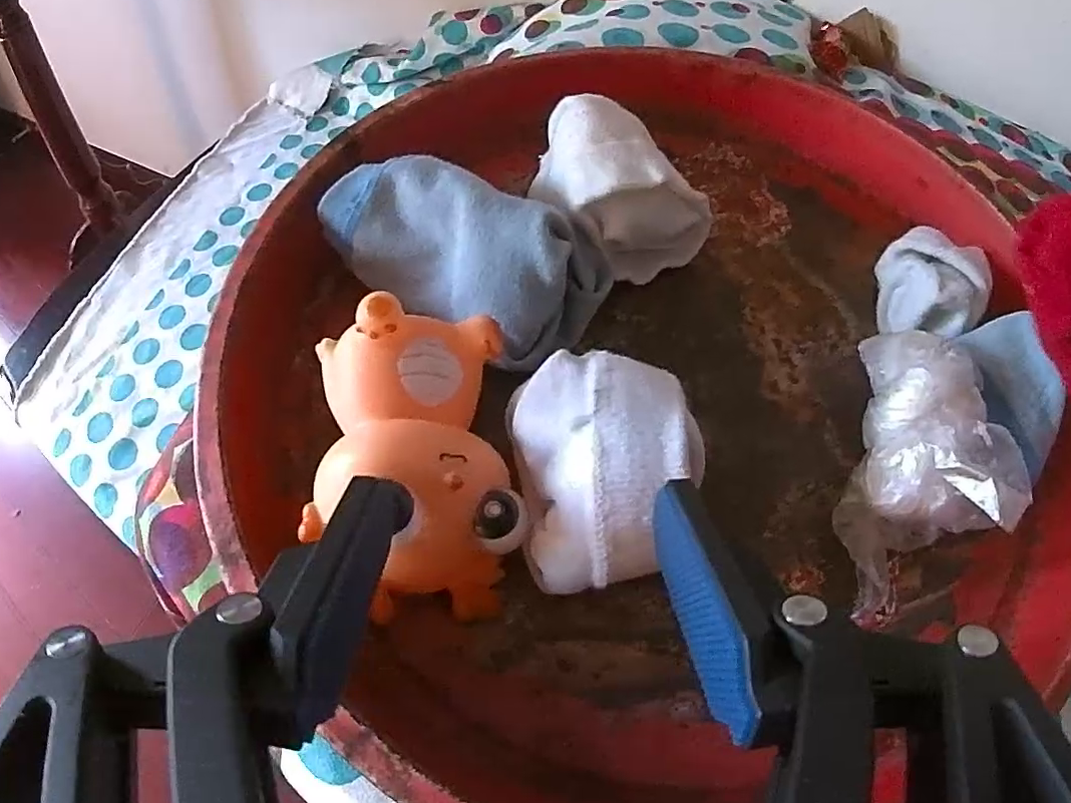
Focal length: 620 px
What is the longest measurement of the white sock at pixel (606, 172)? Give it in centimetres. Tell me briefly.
Roughly 7.4 cm at its longest.
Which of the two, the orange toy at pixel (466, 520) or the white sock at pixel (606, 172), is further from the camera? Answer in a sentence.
The white sock is further.
